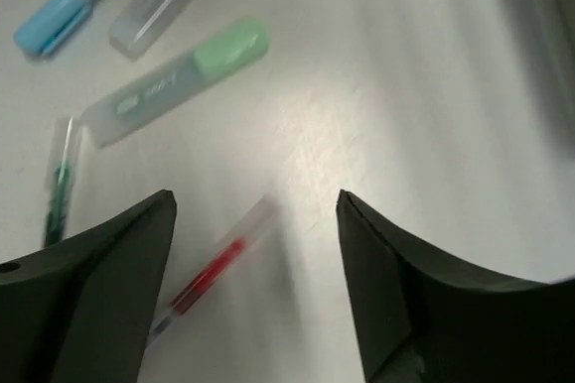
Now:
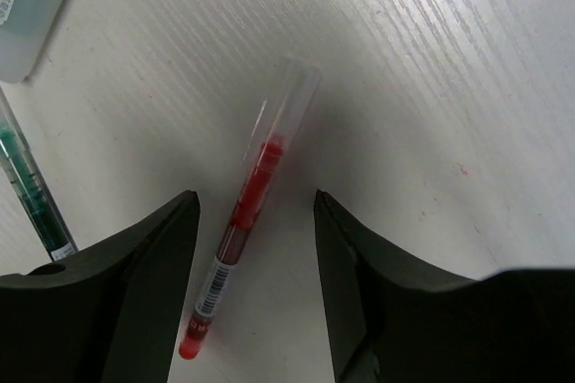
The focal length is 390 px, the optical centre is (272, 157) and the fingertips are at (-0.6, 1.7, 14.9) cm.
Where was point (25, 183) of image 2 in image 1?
[58, 206]
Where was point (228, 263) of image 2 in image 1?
[178, 311]
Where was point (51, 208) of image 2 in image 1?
[62, 230]
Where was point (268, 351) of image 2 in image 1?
out of view
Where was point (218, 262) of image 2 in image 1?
[169, 311]
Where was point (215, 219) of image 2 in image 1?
[180, 279]
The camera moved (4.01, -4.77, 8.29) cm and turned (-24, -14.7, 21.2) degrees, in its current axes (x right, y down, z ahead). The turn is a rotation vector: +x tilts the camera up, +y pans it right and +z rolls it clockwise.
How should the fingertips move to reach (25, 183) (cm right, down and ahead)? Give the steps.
Same point in image 1: (58, 206)
Lens distortion: small
With the camera's turn undone = (58, 206) rotated by (24, 14.7, -21.2) degrees = (173, 97)
Disparity in x = 173 - 25 = 148 px
Pixels from centre = 173 - 272 = -99 px
Depth = (focal length * move right - pixels from centre * move ahead) / disparity = (390 * 4.01 - (-99) * 8.29) / 148 = (1563.9 - (-820.71)) / 148 = 2384.61 / 148 = 16.1 cm
Right of the camera = (x - centre x) * depth / focal length = (25 - 272) * 16.1 / 390 = -10.2 cm
Down from the camera = (y - centre y) * depth / focal length = (183 - 157) * 16.1 / 390 = 1.1 cm
From the fingertips = (right, down, depth) - fingertips = (-10.2, 1.1, 16.1) - (-0.6, 1.7, 14.9) = (-9.6, -0.6, 1.2) cm
Between the fingers? no
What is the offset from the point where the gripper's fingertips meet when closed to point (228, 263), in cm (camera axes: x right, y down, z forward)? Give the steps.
Same point in image 1: (178, 311)
Lens distortion: small
With the camera's turn undone = (178, 311) rotated by (24, 14.7, -21.2) degrees = (310, 145)
Disparity in y = 145 - 263 = -118 px
Pixels from centre = 145 - 157 = -12 px
Depth = (focal length * move down - pixels from centre * move ahead) / disparity = (390 * (-4.77) - (-12) * 8.29) / (-118) = (-1860.3 - (-99.48)) / (-118) = -1760.82 / (-118) = 14.9 cm
Right of the camera = (x - centre x) * depth / focal length = (228 - 272) * 14.9 / 390 = -1.7 cm
Down from the camera = (y - centre y) * depth / focal length = (263 - 157) * 14.9 / 390 = 4.0 cm
From the fingertips = (right, down, depth) - fingertips = (-1.7, 4.0, 14.9) - (-0.6, 1.7, 14.9) = (-1.1, 2.3, 0.0) cm
Between the fingers? maybe
